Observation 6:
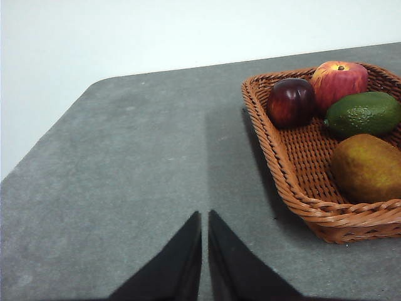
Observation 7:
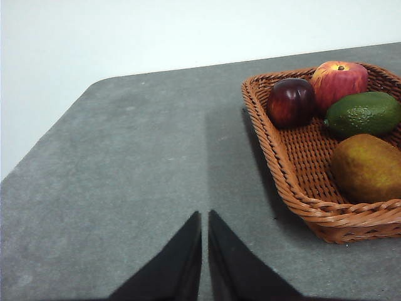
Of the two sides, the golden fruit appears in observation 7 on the right.
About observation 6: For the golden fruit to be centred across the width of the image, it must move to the left.
